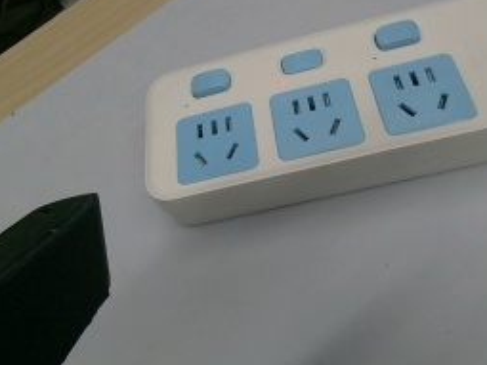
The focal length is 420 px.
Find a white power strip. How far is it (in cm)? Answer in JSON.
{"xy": [407, 94], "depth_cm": 16.4}
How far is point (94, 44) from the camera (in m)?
0.302
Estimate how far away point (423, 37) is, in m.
0.176
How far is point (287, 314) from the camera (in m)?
0.165
